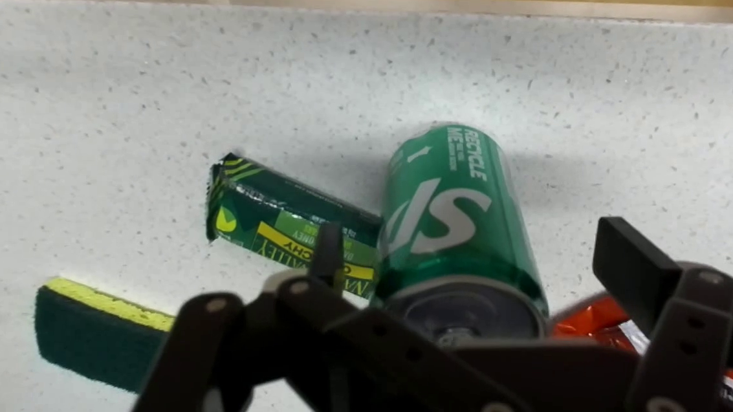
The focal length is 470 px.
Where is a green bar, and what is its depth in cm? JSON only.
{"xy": [286, 223], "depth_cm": 23.6}
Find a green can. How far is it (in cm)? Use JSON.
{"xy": [457, 216], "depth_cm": 16.2}
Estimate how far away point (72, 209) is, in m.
0.27
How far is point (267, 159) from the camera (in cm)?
24.2
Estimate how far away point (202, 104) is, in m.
0.23
